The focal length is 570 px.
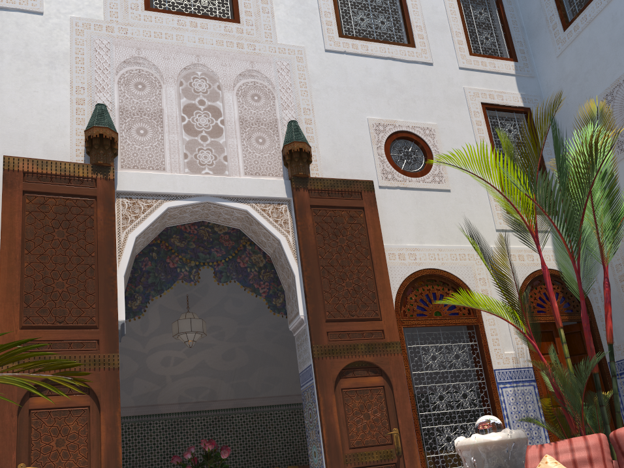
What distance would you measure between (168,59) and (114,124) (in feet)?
2.07

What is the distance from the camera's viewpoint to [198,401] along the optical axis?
5261 mm

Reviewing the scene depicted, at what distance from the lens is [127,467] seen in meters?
4.83

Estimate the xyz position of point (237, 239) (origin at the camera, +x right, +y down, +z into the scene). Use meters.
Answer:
(-0.49, 0.04, 3.85)

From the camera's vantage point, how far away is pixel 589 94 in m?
4.47

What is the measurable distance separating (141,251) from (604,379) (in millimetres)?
3294

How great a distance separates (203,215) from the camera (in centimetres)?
376

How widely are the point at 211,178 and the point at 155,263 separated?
643mm

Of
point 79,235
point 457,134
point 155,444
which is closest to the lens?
point 79,235

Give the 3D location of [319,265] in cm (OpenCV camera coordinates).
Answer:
(5, 20, 357)

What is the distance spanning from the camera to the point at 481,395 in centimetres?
360

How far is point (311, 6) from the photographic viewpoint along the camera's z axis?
4578 millimetres

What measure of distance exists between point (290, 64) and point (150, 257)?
1.71 meters

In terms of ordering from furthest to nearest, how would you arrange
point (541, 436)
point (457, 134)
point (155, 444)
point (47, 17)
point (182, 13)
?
point (155, 444) > point (457, 134) > point (182, 13) > point (47, 17) > point (541, 436)

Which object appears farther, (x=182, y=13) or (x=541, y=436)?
(x=182, y=13)

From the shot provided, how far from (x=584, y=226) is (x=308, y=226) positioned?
1.62 meters

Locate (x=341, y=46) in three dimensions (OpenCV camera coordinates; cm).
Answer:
(22, -137, 449)

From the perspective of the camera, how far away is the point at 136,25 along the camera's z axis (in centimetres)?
402

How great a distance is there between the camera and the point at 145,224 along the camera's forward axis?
3.41 m

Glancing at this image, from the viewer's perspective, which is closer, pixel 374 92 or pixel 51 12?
pixel 51 12

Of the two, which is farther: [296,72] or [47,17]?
[296,72]

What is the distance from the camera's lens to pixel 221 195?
3.64 metres

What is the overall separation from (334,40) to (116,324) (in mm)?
2679
